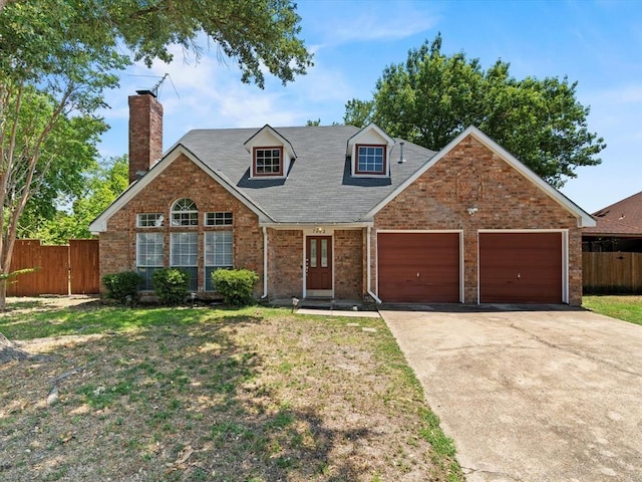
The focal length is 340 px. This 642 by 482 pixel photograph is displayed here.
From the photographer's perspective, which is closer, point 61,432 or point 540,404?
point 61,432

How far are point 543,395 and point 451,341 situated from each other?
8.20ft

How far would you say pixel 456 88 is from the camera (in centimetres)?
2292

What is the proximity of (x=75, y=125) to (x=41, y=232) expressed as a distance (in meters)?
12.4

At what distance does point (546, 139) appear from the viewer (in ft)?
73.9

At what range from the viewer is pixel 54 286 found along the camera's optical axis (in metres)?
13.2

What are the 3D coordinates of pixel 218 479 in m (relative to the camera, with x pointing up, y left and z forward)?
(-1.99, 0.86, 2.80)

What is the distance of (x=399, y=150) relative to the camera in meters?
15.8

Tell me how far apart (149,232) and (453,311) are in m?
10.4

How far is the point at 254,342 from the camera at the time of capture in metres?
6.82

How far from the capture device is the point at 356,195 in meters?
12.8

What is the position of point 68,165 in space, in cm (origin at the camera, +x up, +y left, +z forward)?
(398, 1327, 1767)

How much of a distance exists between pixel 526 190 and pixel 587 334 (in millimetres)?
5368

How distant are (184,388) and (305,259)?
8.21 m

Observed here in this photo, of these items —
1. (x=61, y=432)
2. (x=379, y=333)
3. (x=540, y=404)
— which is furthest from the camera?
(x=379, y=333)

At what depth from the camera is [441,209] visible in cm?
1149

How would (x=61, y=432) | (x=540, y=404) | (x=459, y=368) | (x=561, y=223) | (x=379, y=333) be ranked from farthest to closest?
(x=561, y=223)
(x=379, y=333)
(x=459, y=368)
(x=540, y=404)
(x=61, y=432)

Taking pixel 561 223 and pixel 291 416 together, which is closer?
pixel 291 416

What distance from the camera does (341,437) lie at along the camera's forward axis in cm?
346

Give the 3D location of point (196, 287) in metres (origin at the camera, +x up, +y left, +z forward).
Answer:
(-1.61, 4.30, 11.56)

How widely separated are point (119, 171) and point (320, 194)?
24502 mm

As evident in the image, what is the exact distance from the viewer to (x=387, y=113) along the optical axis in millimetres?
24844
